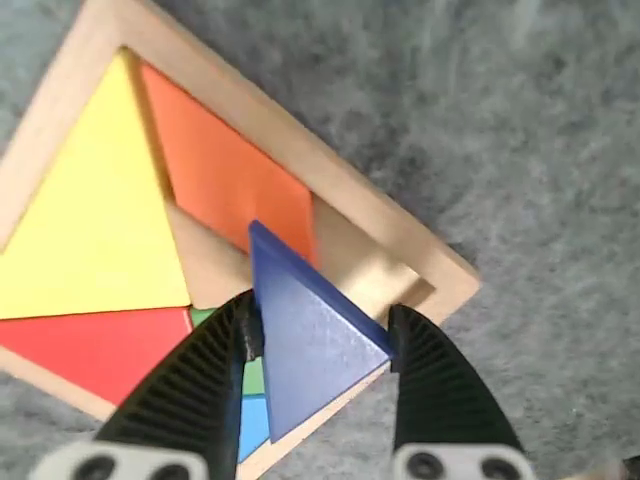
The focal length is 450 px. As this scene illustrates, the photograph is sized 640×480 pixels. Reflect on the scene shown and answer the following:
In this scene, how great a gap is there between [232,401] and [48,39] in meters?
0.10

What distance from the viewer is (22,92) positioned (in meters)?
0.13

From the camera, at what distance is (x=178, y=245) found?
0.464 ft

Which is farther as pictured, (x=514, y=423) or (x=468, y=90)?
(x=514, y=423)

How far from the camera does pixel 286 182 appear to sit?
0.13 m

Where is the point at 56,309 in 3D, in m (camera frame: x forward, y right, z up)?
(0.157, -0.089, -0.026)

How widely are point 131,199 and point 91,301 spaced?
0.146 feet

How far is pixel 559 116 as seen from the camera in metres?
0.12

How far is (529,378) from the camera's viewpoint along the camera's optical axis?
6.61 inches

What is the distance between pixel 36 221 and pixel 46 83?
4.3cm

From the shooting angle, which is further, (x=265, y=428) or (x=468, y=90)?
(x=265, y=428)

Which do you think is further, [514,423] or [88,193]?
[514,423]

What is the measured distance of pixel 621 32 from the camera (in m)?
0.11

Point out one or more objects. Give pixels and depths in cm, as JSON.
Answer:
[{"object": "dark blue triangle", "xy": [307, 336], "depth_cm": 12.1}, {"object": "tray", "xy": [400, 235], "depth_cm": 13.3}]

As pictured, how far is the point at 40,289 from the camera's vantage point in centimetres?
15.3

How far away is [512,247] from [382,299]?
0.144 ft

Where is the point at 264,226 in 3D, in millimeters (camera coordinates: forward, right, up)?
(123, -14, 2)

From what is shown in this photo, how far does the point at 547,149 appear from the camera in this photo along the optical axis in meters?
0.13
